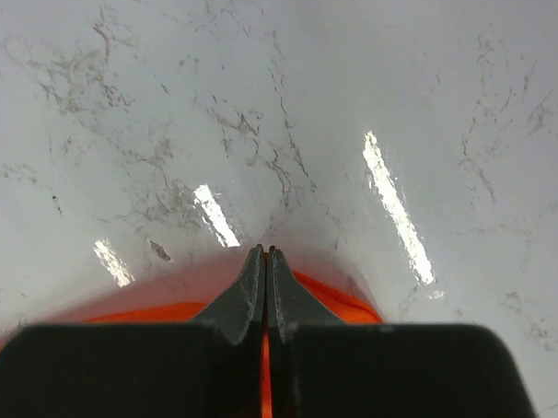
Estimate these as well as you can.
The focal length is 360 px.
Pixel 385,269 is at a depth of 162 mm.
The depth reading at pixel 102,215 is 170 mm.
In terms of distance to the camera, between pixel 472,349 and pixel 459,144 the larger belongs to pixel 459,144.
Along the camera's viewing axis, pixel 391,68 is 136 mm out.
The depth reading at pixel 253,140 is 151 mm.
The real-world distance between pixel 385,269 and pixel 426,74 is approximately 83 mm.
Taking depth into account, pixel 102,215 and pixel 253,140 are 83 mm apart.
